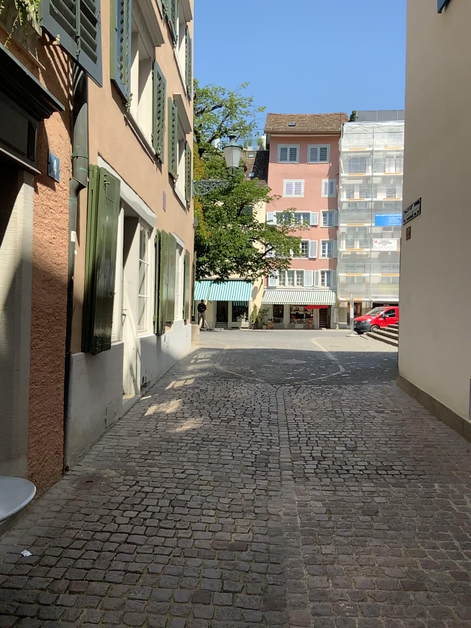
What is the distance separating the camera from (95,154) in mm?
4621

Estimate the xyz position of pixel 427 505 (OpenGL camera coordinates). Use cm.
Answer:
(124, -126, -341)

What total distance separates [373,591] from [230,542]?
2.67 feet

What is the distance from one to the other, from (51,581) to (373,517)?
6.15ft

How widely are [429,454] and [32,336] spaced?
3.31 m

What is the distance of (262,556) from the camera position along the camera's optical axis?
277cm

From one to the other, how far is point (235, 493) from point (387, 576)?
126cm

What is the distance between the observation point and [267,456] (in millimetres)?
4371

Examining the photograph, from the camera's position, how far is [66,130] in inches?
145

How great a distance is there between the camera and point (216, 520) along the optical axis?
3180 millimetres

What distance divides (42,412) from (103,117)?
292 centimetres

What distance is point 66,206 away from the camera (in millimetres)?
3699

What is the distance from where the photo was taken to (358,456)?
14.4 feet

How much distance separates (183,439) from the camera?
4797 mm

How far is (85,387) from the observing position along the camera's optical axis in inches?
177

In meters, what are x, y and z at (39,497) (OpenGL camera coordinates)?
(-1.27, -1.20, -3.38)

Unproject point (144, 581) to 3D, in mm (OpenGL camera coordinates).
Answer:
(-438, -1284, -2506)

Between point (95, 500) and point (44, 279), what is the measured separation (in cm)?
147
